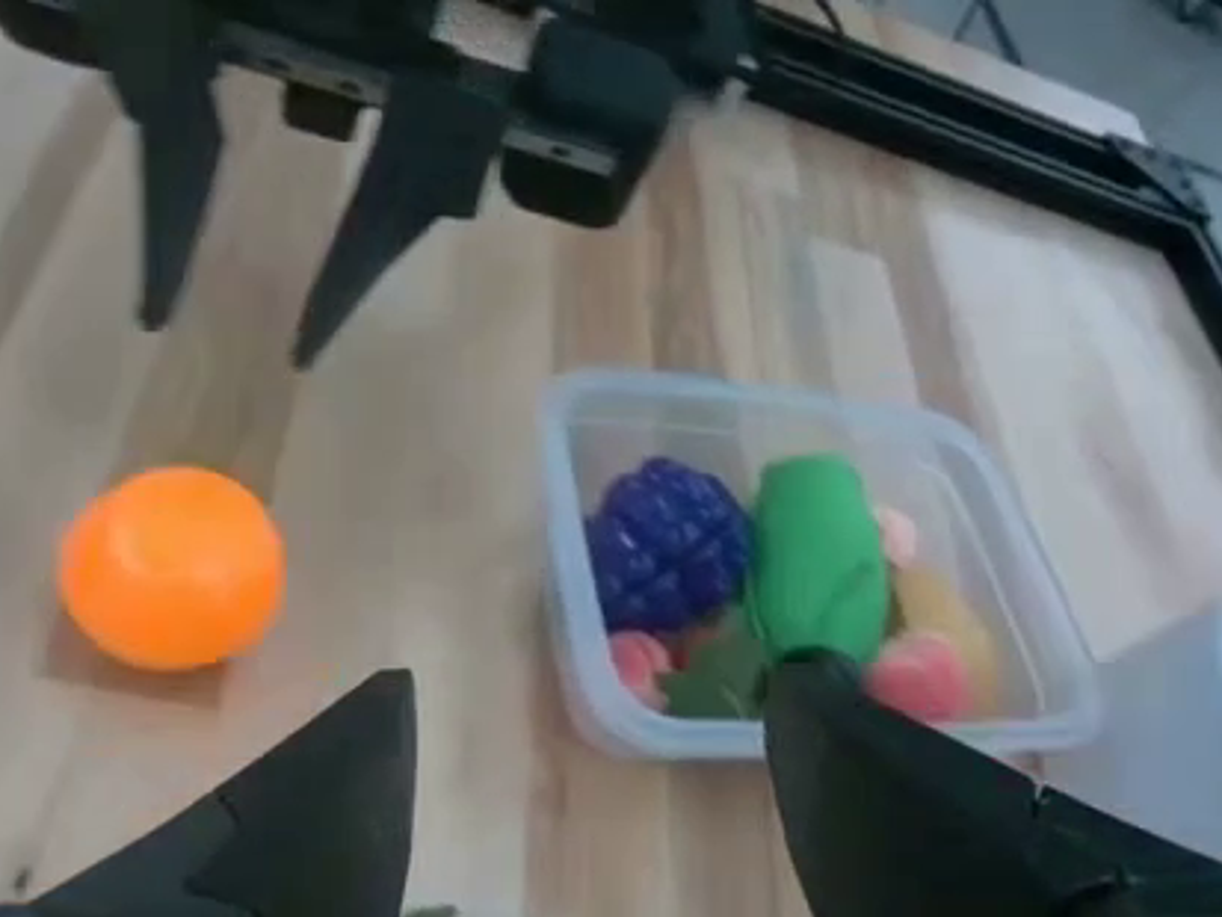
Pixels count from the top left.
Toward the orange located at (176,542), how far does the fruit located at (667,530) need to go in each camera direction: left/right, up/down, forward/back?
[A] right 125 mm, down 3 mm, back 53 mm [B] left 125 mm, down 3 mm, back 53 mm
Answer:
[B] left 125 mm, down 3 mm, back 53 mm
Is the width of the orange located at (176,542) too great for fingers that open to 84 mm?
[A] No [B] Yes
Answer:
[A] No
